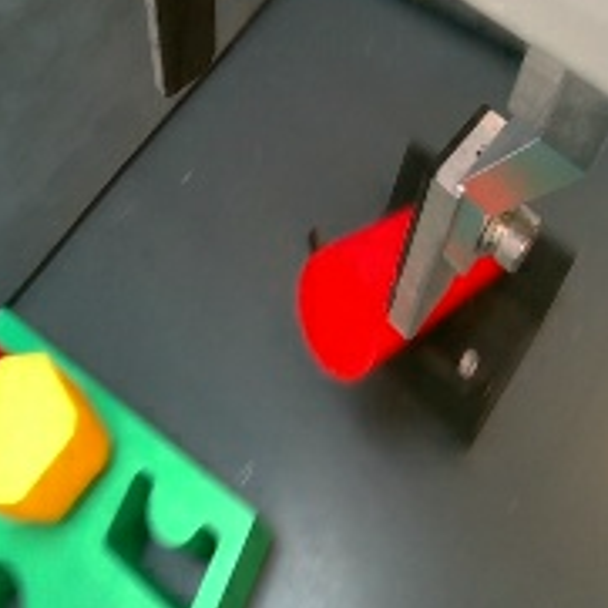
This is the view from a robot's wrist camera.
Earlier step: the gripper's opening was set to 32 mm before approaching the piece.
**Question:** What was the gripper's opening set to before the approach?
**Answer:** 32 mm

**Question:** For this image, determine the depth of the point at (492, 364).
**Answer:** around 347 millimetres

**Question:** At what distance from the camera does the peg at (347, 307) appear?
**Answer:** around 250 millimetres

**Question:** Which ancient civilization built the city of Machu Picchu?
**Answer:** The Inca civilization built Machu Picchu.

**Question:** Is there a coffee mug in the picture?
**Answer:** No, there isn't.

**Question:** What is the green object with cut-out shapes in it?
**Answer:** It looks like a board with shaped holes for pieces to fit into.

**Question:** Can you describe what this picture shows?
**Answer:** A metal gripper is at a rounded red piece above a dark grey surface, with part of a green board holding a yellow hexagonal piece at the lower left.

